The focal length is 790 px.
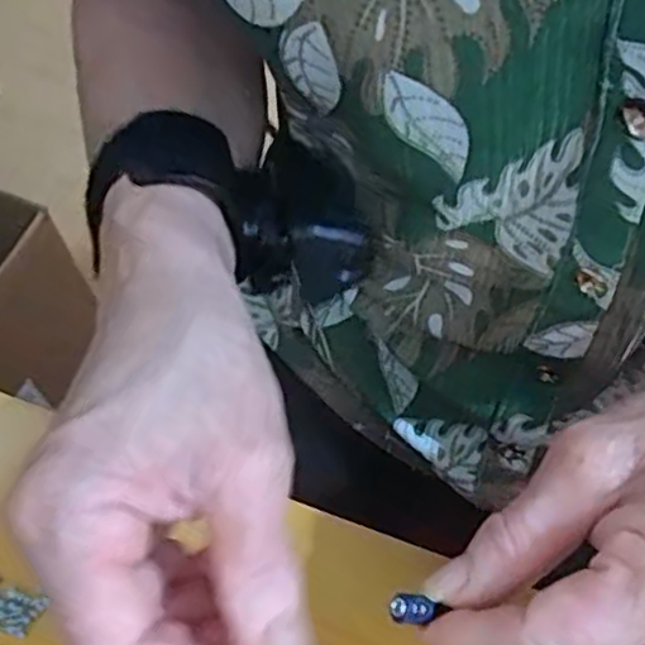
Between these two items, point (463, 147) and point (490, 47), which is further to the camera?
point (463, 147)

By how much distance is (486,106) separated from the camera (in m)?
0.236

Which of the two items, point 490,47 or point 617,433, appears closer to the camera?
point 617,433

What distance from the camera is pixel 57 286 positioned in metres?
0.727

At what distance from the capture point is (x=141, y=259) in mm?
251

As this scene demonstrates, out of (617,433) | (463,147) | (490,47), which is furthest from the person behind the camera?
(463,147)

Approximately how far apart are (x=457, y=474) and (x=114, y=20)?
0.230 metres

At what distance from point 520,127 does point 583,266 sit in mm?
56

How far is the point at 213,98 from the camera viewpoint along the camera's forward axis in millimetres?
308

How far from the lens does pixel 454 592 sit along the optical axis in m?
0.202

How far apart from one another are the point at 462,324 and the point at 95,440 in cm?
16.7

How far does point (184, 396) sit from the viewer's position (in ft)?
0.702

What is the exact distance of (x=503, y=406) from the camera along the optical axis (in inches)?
12.96

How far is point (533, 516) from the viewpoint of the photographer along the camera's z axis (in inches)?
7.75

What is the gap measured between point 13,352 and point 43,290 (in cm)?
5.8

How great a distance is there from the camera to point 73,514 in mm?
197

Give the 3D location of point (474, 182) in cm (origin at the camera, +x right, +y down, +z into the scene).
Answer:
(5.2, -4.5, 26.4)

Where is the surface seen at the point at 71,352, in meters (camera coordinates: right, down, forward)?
(-0.219, 0.032, 0.749)

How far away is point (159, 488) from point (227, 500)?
0.017m

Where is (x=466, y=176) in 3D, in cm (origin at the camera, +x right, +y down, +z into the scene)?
(4.9, -4.7, 26.3)

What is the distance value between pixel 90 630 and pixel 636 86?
0.650 ft

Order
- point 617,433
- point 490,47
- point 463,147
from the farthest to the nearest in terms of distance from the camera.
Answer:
point 463,147 → point 490,47 → point 617,433
